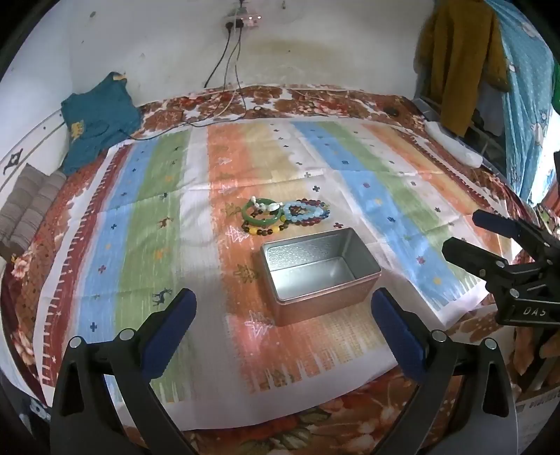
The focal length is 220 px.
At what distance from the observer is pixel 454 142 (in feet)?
2.56

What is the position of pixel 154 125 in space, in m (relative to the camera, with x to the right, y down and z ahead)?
(-0.546, -0.444, 0.707)

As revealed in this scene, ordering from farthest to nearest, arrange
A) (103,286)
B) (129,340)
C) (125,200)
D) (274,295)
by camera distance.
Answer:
(125,200) → (103,286) → (274,295) → (129,340)

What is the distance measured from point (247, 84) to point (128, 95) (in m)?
0.65

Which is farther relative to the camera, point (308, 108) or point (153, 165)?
point (308, 108)

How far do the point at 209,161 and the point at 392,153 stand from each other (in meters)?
0.62

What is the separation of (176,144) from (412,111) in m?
1.25

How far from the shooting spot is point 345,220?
415mm

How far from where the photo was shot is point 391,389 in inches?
7.18

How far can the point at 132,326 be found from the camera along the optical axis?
23.0 centimetres

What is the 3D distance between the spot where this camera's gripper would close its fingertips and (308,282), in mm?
191

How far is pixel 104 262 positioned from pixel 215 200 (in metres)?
0.26

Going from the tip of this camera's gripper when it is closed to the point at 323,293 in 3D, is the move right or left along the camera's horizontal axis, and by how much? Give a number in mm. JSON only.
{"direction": "right", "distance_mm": 45}

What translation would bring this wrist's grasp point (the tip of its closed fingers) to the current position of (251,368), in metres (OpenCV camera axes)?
(-0.038, 0.129, 0.086)

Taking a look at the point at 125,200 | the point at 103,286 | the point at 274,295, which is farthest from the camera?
the point at 125,200

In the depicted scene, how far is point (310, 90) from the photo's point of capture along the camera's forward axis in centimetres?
95.6

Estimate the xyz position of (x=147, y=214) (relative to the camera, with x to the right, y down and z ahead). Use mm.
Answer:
(-285, -36, 386)

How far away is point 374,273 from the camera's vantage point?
0.25m

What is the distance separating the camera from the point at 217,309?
0.27 m

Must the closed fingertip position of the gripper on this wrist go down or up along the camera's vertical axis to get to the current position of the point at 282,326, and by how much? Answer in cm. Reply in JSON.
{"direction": "down", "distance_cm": 9.1}

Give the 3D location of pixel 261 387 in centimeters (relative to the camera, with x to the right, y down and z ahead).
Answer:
(-2.6, 18.1, 20.0)

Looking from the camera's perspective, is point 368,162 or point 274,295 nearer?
point 274,295

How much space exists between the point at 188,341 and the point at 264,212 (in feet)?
0.90

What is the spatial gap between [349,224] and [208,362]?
33.9 centimetres

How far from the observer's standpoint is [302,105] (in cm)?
88.9

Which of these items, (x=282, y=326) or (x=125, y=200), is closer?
(x=282, y=326)

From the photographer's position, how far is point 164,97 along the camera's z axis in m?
0.83
